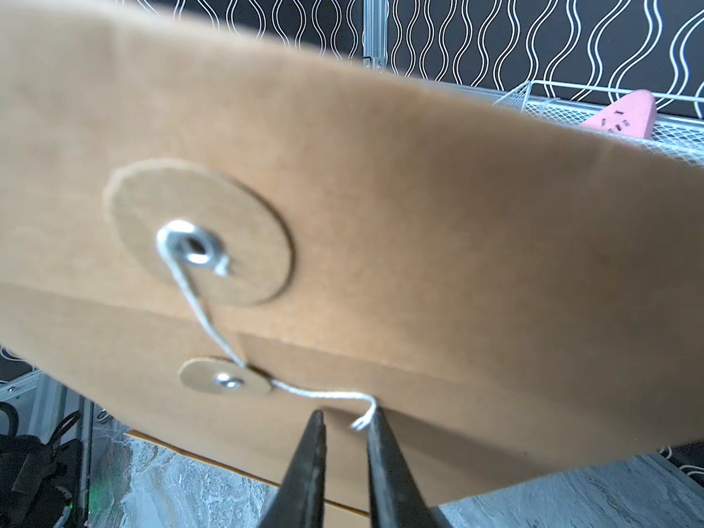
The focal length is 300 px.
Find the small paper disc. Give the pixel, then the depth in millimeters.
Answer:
(225, 380), 96 millimeters

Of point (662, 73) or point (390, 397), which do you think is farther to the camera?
point (662, 73)

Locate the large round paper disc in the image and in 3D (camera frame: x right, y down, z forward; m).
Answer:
[199,233], at (-0.028, -0.005, 0.054)

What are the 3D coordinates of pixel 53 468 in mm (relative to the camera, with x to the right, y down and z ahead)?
(-441, 282, 435)

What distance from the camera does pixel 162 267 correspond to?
0.203ft

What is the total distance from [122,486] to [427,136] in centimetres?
61.5

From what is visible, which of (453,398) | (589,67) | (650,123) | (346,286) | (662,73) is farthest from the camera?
(589,67)

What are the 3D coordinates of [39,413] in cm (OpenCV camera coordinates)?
(-54.7, 24.5, 51.4)

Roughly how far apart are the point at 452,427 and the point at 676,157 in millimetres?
81

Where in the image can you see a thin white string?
(323, 394)

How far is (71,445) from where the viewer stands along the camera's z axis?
0.467 meters

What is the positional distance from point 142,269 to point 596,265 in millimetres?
87

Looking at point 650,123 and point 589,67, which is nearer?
point 650,123

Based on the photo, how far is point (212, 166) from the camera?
0.046 m

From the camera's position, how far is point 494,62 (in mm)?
483

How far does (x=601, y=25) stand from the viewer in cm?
36.6

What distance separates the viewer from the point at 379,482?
0.068 metres

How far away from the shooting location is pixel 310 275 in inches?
2.38

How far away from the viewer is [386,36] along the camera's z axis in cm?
63.8

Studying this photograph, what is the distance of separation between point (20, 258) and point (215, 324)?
1.79 inches
